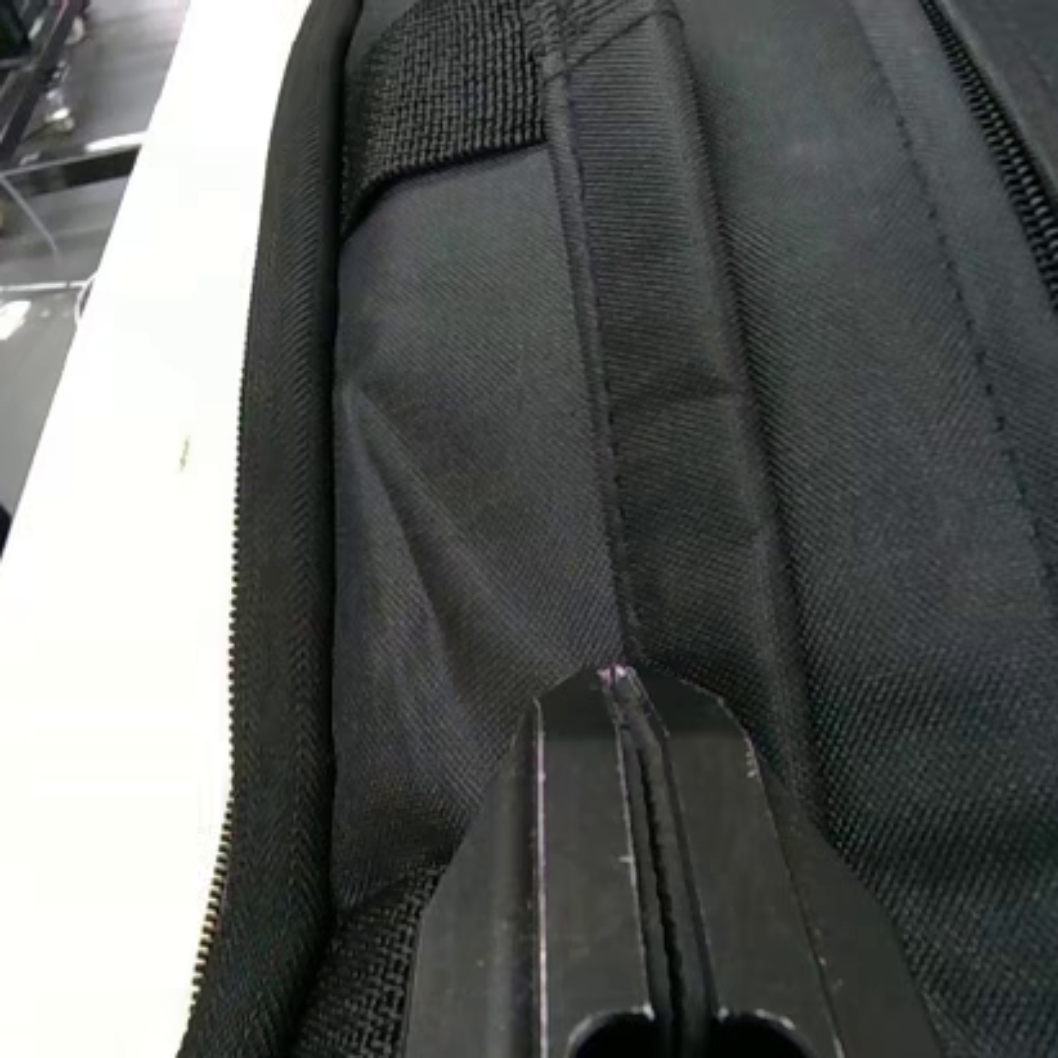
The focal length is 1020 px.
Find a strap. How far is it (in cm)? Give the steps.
Location: (444, 91)
Opposite edges: (346, 133), (526, 49)
Size in pixels = √((526 − 346)² + (133 − 49)²) = 199 px
Physical size ≈ 3.0 cm
Distance = focal length × physical size / size in pixels = 1020 × 3.0 / 199 = 15.4 cm
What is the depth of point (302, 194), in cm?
15.0
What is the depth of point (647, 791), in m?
0.07
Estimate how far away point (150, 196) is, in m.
0.26
